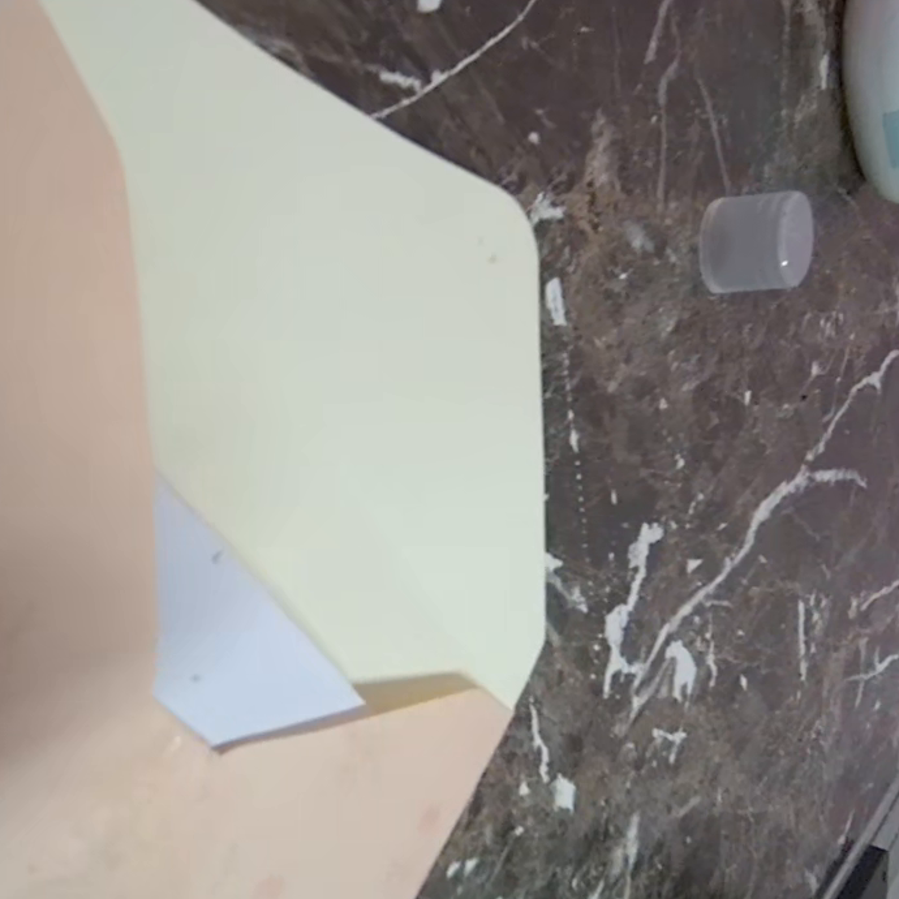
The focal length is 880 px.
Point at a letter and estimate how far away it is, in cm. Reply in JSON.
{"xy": [228, 650], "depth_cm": 14.5}
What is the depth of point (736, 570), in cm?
31.0
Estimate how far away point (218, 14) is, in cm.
13.3
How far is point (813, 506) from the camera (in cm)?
36.5
